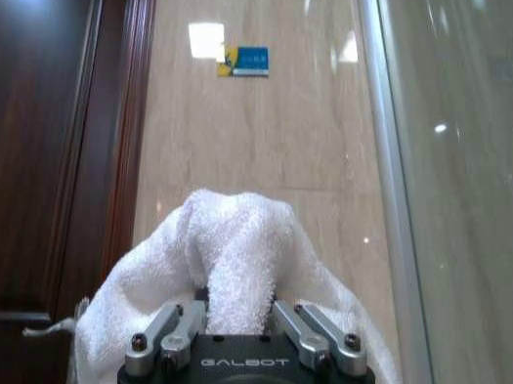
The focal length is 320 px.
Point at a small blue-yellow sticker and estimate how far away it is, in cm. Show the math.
Pixel: (246, 62)
Edge pixels: (225, 60), (268, 60)
Size in the image = 268 - 225 = 43 px
Actual size ≈ 9.9 cm
Distance from the camera = focal length × actual size / size in the image = 320 × 9.9 / 43 = 73.7 cm
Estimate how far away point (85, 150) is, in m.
0.791
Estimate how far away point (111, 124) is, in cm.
81.1
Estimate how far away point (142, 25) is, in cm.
76.2
